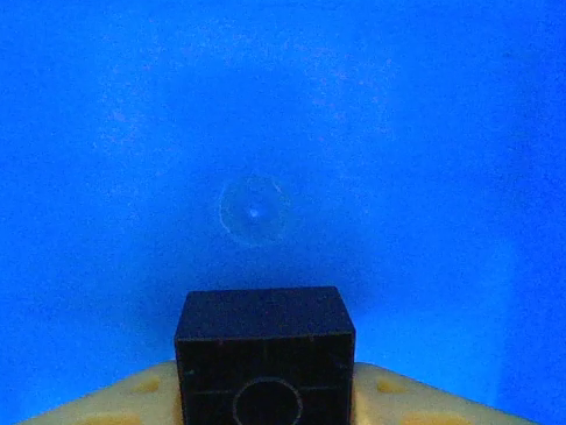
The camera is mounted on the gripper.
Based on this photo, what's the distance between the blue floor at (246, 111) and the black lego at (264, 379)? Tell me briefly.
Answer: Roughly 54 mm in a straight line.
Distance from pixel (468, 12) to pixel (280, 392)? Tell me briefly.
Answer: Approximately 86 mm.
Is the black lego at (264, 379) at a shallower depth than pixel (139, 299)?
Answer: Yes
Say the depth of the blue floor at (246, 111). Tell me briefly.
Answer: It's roughly 97 mm from the lens.
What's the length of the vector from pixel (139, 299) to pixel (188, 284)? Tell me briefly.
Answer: Best guess: 12 mm.
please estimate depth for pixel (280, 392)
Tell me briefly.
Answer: Roughly 83 mm.
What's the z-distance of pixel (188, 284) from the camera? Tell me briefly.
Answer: The depth is 104 mm.
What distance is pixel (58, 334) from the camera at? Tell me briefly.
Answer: Looks like 103 mm.
